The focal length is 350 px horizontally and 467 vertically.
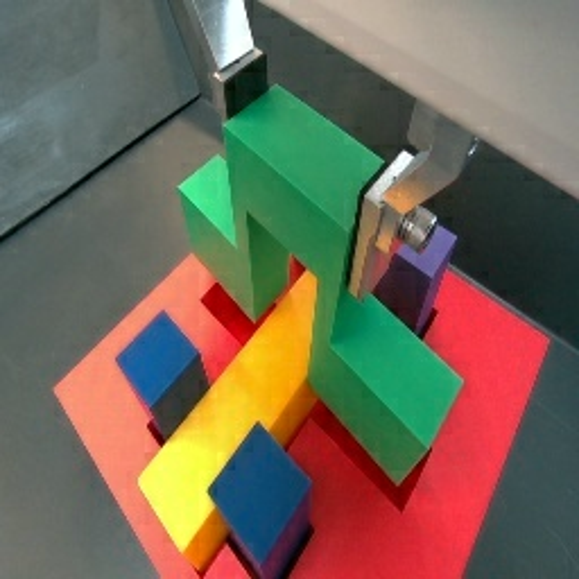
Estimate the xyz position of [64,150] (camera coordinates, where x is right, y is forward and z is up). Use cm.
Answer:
(-25.0, 40.0, 11.9)

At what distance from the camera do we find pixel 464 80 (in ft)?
0.208

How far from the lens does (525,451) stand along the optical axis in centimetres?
24.7

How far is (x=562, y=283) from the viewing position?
0.887ft

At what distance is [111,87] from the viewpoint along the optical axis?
429 mm

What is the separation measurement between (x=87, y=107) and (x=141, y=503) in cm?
36.9

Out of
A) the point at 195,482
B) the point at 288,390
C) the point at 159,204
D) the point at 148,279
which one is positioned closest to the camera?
the point at 195,482

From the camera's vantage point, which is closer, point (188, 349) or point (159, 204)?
point (188, 349)

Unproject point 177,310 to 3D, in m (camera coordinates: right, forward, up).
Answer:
(-0.075, 0.250, -0.012)

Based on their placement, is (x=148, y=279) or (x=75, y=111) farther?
(x=75, y=111)

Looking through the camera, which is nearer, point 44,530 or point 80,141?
point 44,530

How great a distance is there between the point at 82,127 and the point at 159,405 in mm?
355

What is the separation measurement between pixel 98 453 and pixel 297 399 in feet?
0.390

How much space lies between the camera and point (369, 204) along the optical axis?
109 millimetres

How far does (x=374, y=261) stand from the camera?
126mm

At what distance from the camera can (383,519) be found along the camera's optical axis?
0.596 feet

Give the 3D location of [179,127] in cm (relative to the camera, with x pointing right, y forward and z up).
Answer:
(-13.3, 45.4, 15.6)

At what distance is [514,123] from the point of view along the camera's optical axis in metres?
0.061

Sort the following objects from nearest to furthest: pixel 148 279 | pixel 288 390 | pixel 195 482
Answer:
pixel 195 482
pixel 288 390
pixel 148 279

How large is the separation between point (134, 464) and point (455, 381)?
0.567 ft

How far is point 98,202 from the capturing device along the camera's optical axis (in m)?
0.392

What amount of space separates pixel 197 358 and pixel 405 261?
0.117 meters

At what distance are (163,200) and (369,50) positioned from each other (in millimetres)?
350
